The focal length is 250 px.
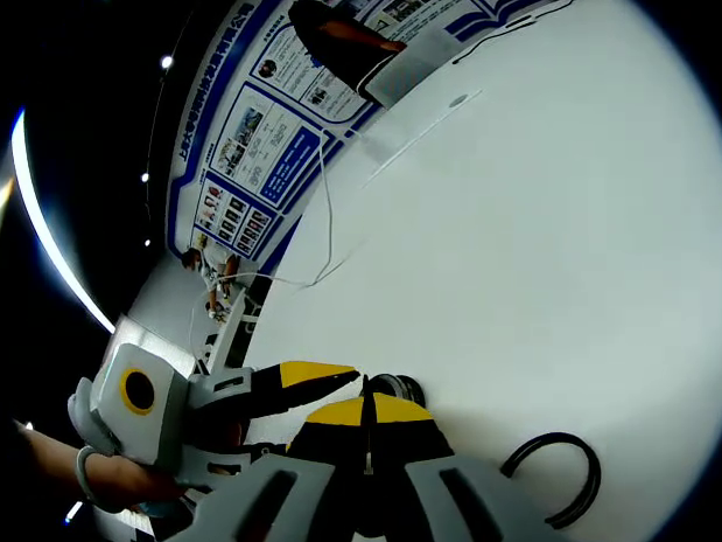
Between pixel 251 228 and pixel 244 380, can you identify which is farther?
pixel 251 228

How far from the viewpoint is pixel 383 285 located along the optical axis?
22.7 centimetres

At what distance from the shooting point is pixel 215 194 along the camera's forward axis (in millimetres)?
2580

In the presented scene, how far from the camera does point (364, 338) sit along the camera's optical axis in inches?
8.11

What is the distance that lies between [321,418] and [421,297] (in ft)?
0.39

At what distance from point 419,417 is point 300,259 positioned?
0.51 m

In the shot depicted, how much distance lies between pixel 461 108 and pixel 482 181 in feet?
0.71

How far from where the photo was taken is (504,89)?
22.1 cm

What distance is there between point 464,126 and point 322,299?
0.986ft

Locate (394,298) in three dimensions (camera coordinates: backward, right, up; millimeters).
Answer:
(-201, 28, -23)

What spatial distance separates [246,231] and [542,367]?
3412 mm

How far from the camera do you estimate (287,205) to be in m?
2.65

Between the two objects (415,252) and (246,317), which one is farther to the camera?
(246,317)

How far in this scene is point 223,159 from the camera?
218.8 cm

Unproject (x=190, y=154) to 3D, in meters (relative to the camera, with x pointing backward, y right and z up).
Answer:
(-2.135, -1.998, 1.373)

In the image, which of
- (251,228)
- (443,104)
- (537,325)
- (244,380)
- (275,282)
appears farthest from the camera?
(251,228)

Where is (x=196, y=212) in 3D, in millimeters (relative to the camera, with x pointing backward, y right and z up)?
(-2820, -2303, 840)

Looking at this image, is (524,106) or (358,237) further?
(358,237)

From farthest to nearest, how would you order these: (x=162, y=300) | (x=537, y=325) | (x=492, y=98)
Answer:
(x=162, y=300), (x=492, y=98), (x=537, y=325)

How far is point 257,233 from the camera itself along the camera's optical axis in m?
3.04

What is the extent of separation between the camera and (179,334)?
3251 mm

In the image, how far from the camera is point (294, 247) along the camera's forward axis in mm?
721

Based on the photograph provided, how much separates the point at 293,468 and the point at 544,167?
213 mm
